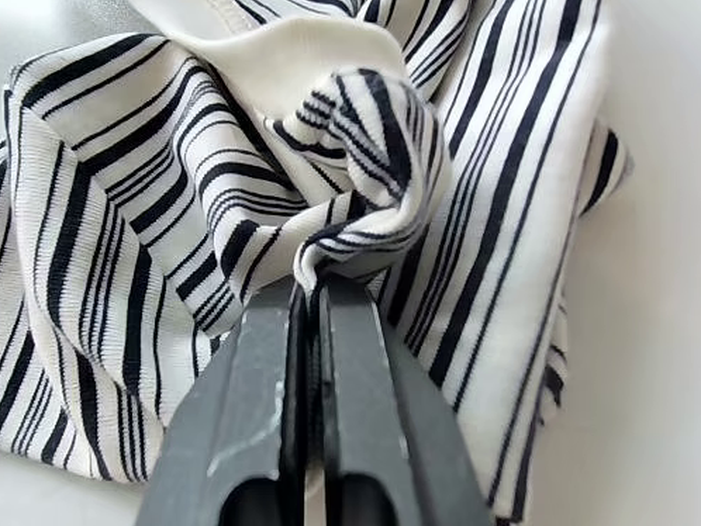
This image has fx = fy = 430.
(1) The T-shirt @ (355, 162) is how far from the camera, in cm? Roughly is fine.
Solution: about 8 centimetres
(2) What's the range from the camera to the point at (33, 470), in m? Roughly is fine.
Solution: about 0.10 metres
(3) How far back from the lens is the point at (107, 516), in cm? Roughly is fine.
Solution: about 10 centimetres
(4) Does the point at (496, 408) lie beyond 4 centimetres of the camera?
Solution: yes
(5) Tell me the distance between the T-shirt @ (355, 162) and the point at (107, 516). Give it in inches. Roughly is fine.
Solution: about 4 inches
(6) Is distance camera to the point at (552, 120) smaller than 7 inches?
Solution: yes
